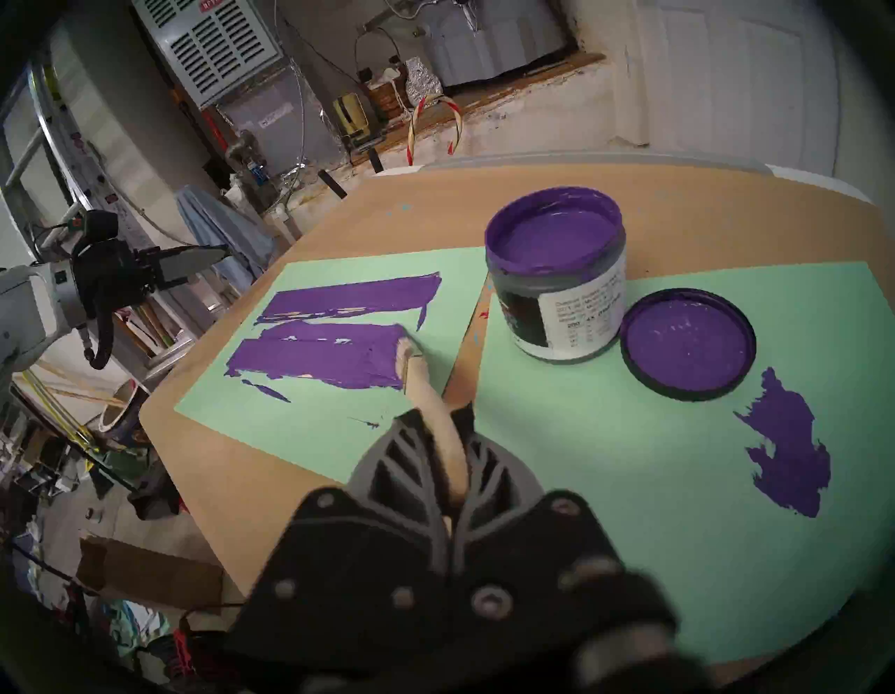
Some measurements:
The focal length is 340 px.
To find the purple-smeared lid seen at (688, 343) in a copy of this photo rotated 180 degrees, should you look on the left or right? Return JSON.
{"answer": "left"}
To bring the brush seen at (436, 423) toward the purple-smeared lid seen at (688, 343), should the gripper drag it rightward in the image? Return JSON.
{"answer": "yes"}
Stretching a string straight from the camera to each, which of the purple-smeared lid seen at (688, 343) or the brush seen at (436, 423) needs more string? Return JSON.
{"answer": "the purple-smeared lid"}
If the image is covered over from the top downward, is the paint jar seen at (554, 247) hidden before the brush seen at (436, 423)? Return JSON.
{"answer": "yes"}
